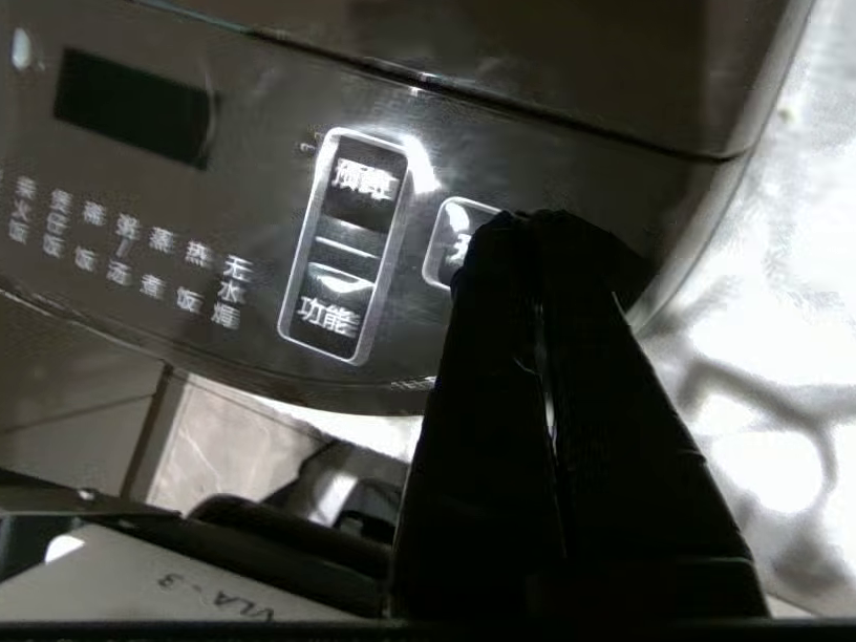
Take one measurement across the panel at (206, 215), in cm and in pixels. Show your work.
True size ≈ 8.4 cm
Edges: (165, 358), (258, 38)
Apparent size = √((258 − 165)² + (358 − 38)²) = 333 px
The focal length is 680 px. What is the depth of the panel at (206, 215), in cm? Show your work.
Depth = focal length × true size / apparent size = 680 × 8.4 / 333 = 17.2 cm
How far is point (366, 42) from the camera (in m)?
0.15
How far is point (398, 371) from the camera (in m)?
0.16
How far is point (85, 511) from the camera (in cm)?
37.6
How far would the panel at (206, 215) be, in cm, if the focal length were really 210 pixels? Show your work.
Depth = focal length × true size / apparent size = 210 × 8.4 / 333 = 5.3 cm
